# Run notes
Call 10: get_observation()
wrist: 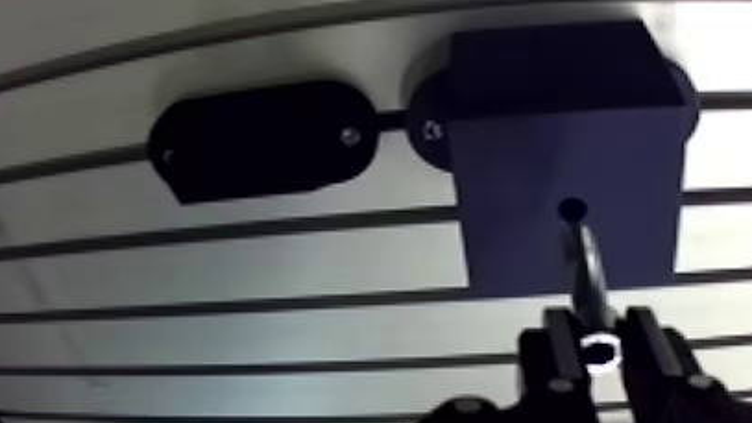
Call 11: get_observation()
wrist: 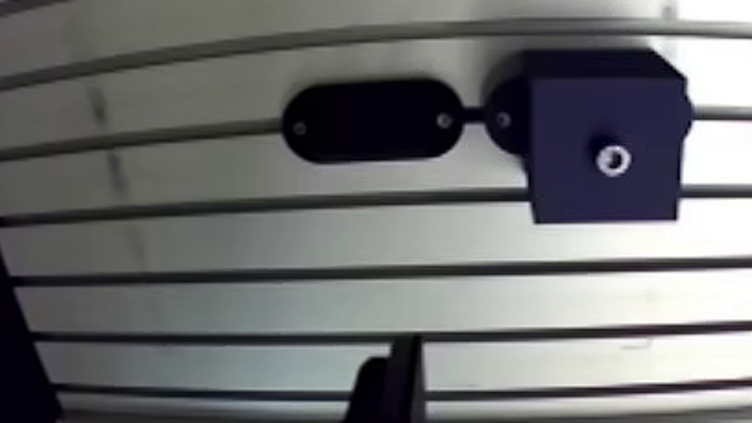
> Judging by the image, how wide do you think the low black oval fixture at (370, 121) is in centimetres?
Somewhere near 4.6 cm.
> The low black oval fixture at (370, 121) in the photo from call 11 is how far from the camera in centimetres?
It's 38.5 cm away.
